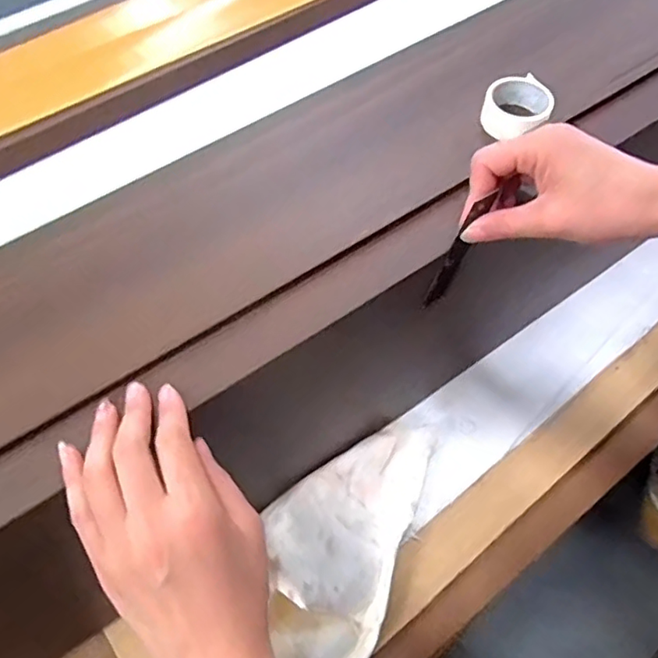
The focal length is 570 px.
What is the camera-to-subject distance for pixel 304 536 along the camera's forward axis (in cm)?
54.2

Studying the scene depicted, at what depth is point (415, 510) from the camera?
1.914 ft

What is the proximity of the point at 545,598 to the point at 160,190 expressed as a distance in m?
0.763

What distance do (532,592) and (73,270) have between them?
754 mm

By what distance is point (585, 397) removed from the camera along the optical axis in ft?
2.167

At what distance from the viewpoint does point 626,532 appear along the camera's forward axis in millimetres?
793

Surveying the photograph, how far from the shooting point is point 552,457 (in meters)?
0.633

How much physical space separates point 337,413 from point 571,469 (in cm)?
27.3

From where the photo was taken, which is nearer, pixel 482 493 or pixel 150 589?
pixel 150 589

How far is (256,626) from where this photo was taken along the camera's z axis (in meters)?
0.280

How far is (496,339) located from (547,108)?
367 mm

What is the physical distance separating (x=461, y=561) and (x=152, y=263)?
1.840 feet

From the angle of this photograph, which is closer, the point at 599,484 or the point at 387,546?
the point at 387,546

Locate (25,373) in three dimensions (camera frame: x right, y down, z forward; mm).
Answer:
(-402, 58, 752)

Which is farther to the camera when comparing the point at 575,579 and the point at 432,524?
the point at 575,579

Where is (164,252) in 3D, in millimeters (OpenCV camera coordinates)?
(-237, -111, 819)

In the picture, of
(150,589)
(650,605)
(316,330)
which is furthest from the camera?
(650,605)

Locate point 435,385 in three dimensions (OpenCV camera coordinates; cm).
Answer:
(12.3, 6.5, 65.4)

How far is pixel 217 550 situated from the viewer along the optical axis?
0.905 feet

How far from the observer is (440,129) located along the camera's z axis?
944 millimetres

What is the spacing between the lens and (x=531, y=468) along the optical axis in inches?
24.62

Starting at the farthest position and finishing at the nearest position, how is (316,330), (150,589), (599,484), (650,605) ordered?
(650,605) > (599,484) > (316,330) > (150,589)

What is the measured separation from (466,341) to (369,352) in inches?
4.38
